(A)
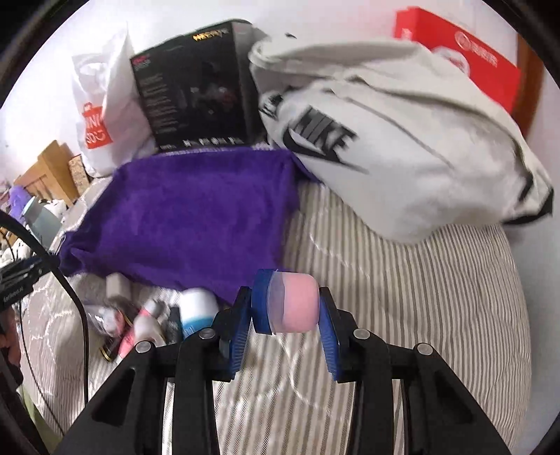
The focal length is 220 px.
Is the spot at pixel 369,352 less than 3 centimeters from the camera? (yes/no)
No
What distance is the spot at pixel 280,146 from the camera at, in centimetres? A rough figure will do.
30
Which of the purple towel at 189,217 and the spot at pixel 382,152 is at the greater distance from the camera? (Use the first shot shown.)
purple towel at 189,217
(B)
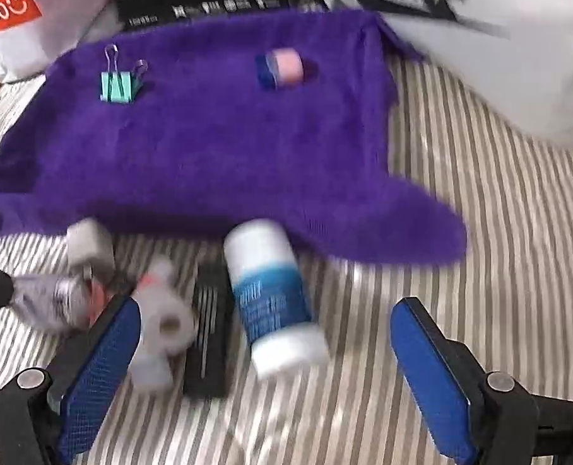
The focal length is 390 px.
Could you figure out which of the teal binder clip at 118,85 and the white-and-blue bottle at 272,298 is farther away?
teal binder clip
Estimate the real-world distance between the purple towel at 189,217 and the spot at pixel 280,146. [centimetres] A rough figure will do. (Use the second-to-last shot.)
16
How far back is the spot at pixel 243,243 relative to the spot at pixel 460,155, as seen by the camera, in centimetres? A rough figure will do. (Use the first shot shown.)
11
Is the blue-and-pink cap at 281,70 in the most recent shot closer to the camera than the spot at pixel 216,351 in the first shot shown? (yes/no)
No
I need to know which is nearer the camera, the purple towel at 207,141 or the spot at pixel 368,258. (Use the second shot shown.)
spot at pixel 368,258
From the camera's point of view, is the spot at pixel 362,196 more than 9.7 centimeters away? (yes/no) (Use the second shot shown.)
Yes
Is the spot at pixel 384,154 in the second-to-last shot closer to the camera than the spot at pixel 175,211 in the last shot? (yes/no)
Yes
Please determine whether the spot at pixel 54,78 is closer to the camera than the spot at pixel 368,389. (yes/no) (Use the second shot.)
No
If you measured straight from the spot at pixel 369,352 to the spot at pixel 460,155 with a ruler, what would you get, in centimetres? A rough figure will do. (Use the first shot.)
16
